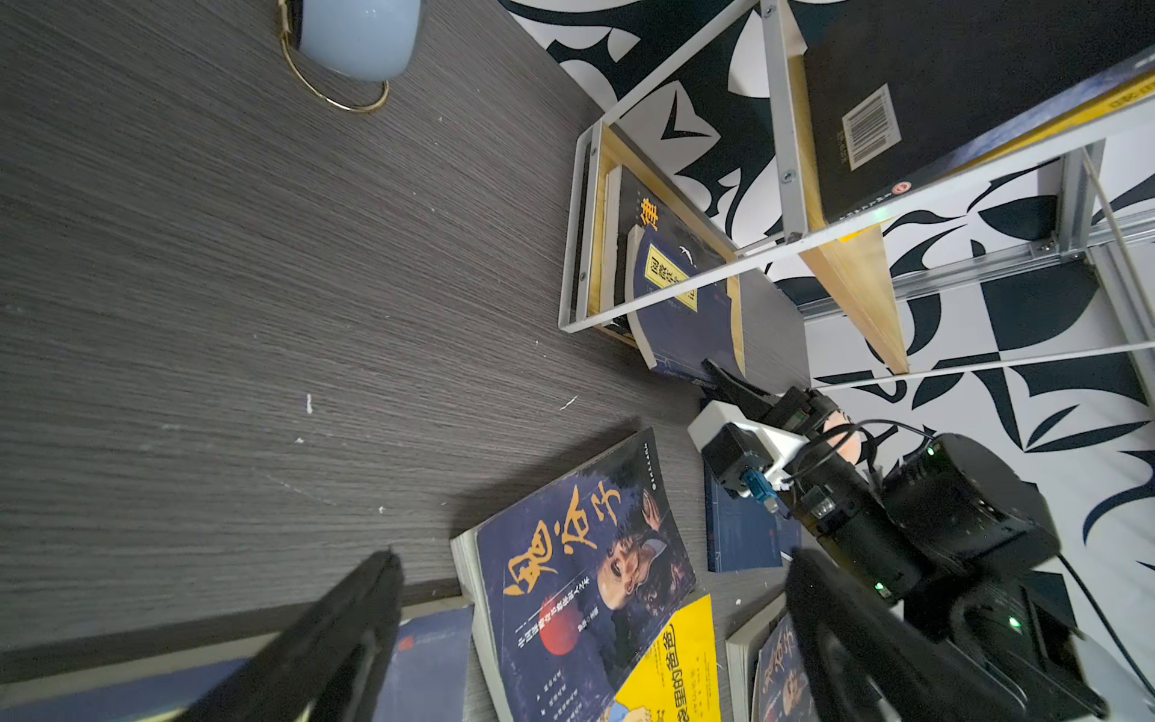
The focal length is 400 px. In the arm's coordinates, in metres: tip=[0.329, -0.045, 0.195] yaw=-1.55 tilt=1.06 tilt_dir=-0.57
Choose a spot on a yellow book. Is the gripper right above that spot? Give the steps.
Yellow book: pixel (671, 685)
Where the gripper would land: (348, 537)
Offset right in the picture ≈ 0.275 m
Offset up in the picture ≈ -0.128 m
Picture right, in the arm's axes = (cos(yaw), sin(yaw)) = (cos(-1.55), sin(-1.55)) = (0.021, -1.000)
Picture up, in the arm's axes = (-sin(yaw), cos(yaw)) = (1.000, 0.021)
Move = offset right * picture right + offset up * picture up = 0.275 * (0.021, -1.000) + (-0.128) * (1.000, 0.021) = (-0.122, -0.278) m
Goal = tip + move = (0.329, -0.045) + (-0.122, -0.278) = (0.207, -0.323) m
Distance to move = sqrt((-0.122)^2 + (-0.278)^2) = 0.304 m
Lined up (within 0.02 m)? 0.304 >= 0.02, so no
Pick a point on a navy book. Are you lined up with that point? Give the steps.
Navy book: pixel (575, 570)
Where the gripper would land: (348, 537)
Offset right in the picture ≈ 0.151 m
Offset up in the picture ≈ -0.029 m
Picture right, in the arm's axes = (cos(yaw), sin(yaw)) = (cos(-1.55), sin(-1.55)) = (0.021, -1.000)
Picture up, in the arm's axes = (-sin(yaw), cos(yaw)) = (1.000, 0.021)
Move = offset right * picture right + offset up * picture up = 0.151 * (0.021, -1.000) + (-0.029) * (1.000, 0.021) = (-0.026, -0.152) m
Goal = tip + move = (0.329, -0.045) + (-0.026, -0.152) = (0.303, -0.197) m
Distance to move = sqrt((-0.026)^2 + (-0.152)^2) = 0.154 m
Lined up (within 0.02 m)? 0.154 >= 0.02, so no
